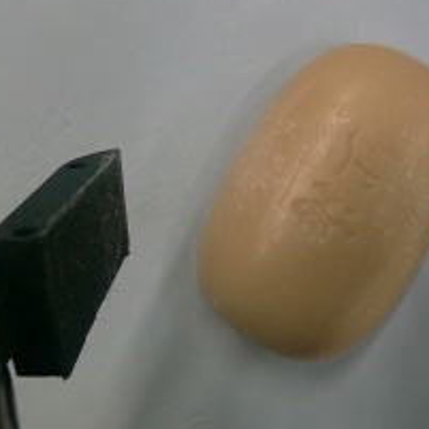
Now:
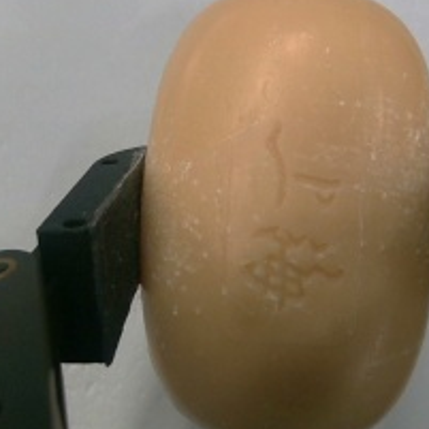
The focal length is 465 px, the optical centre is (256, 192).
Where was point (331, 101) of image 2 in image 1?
moved
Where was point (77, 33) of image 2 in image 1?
out of view
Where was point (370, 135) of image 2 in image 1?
moved
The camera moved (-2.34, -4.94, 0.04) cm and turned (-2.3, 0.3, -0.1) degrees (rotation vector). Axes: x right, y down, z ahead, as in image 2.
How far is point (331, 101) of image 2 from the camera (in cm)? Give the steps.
Match in image 1: it moved, so can't triangulate
Depth by eye ≈ 8.1 cm
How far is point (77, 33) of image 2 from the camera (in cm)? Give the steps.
Match in image 1: out of view, so can't triangulate
Depth by eye ≈ 15.6 cm
